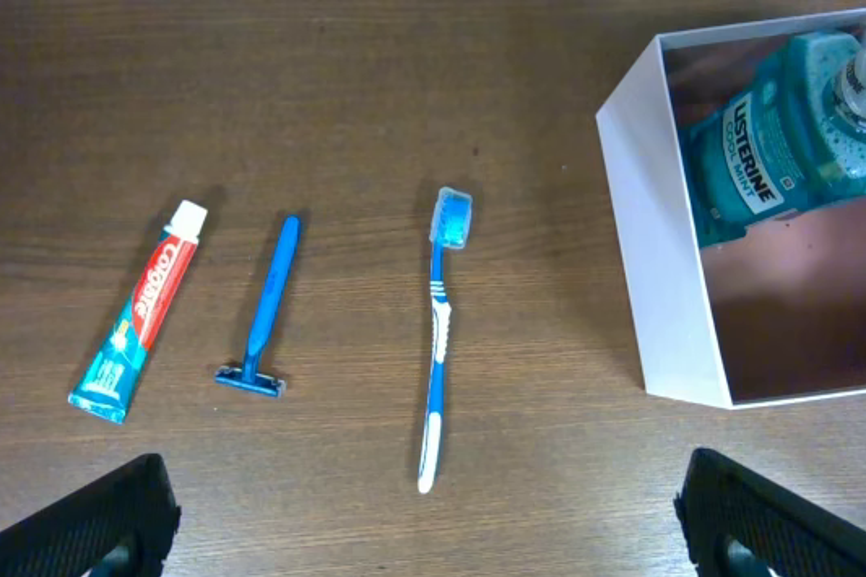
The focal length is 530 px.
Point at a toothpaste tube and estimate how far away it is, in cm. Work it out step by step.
Location: (103, 392)
Edge pixels: (93, 413), (197, 205)
Apparent size = √((197 − 93)² + (413 − 205)²) = 233 px
Real size ≈ 14.1 cm
Distance = focal length × real size / apparent size = 530 × 14.1 / 233 = 32.1 cm
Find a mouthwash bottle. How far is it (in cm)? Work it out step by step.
Location: (790, 153)
Edge pixels: (795, 38), (848, 199)
Apparent size = √((848 − 795)² + (199 − 38)²) = 169 px
Real size ≈ 7.4 cm
Distance = focal length × real size / apparent size = 530 × 7.4 / 169 = 23.2 cm
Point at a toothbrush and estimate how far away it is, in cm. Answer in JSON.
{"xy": [454, 210], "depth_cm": 33.4}
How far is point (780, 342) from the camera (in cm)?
34.1
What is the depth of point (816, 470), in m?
0.33
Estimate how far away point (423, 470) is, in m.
0.33
